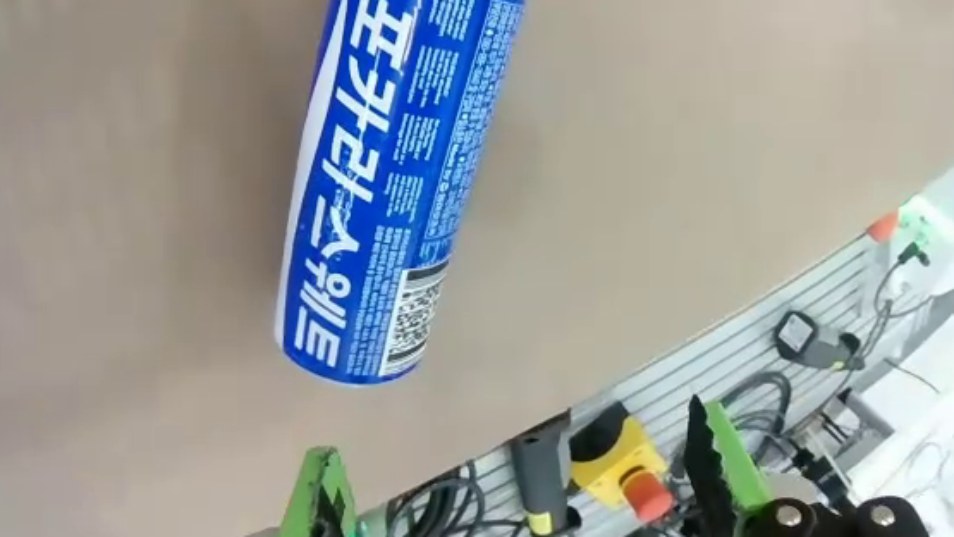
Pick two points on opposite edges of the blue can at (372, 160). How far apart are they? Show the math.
True size: about 5.1 cm
Opposite edges: (302, 141), (472, 189)
Size in pixels = sqrt((472 - 302)^2 + (189 - 141)^2) = 177 px
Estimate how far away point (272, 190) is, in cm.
20.3
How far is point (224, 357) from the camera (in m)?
0.230
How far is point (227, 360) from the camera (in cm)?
23.2
